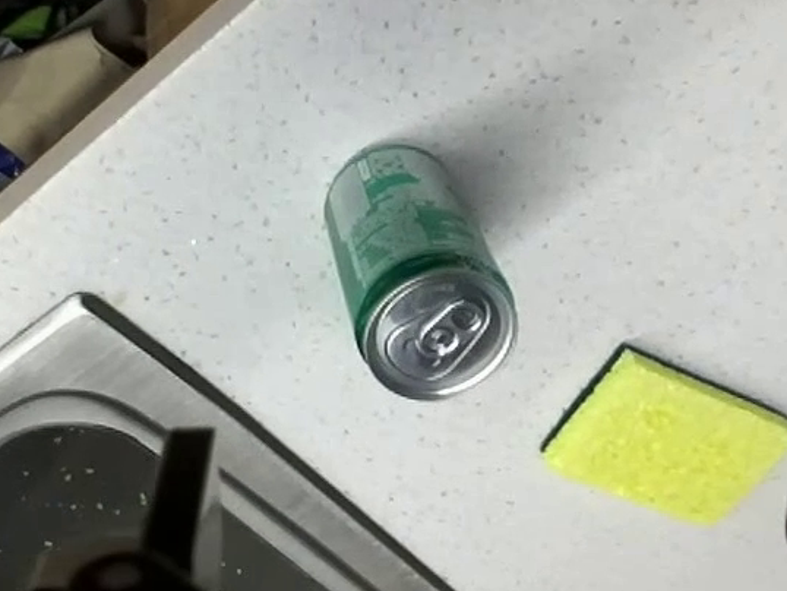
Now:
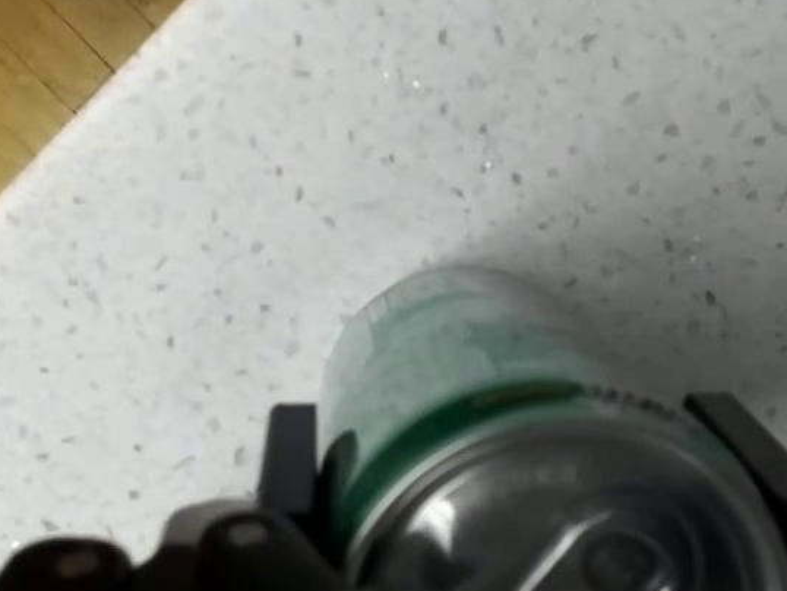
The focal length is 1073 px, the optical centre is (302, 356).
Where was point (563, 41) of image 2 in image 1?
[445, 30]
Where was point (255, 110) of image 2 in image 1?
[287, 56]
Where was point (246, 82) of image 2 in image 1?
[284, 42]
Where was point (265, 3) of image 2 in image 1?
[298, 3]
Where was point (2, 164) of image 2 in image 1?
out of view
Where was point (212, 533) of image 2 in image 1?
on the gripper
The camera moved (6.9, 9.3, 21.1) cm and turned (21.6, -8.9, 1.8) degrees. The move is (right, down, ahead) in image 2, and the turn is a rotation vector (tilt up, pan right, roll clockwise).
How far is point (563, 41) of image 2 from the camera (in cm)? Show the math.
Same point in image 1: (445, 30)
Lens distortion: small
Corrected for the turn = (445, 30) rotated by (-21.6, 8.9, -1.8) degrees = (608, 434)
Parallax in y = 434 - 41 = 393 px
Pixels from centre = 434 - 356 = 78 px
Depth = (focal length * move down - pixels from centre * move ahead) / parallax = (1073 * 9.3 - 78 * 21.1) / 393 = (9978.9 - 1645.8) / 393 = 8333.1 / 393 = 21.2 cm
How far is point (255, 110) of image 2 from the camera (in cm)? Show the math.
Same point in image 1: (287, 56)
Lens distortion: small
Corrected for the turn = (287, 56) rotated by (-21.6, 8.9, -1.8) degrees = (452, 466)
Parallax in y = 466 - 110 = 356 px
Pixels from centre = 466 - 356 = 110 px
Depth = (focal length * move down - pixels from centre * move ahead) / parallax = (1073 * 9.3 - 110 * 21.1) / 356 = (9978.9 - 2321) / 356 = 7657.9 / 356 = 21.5 cm
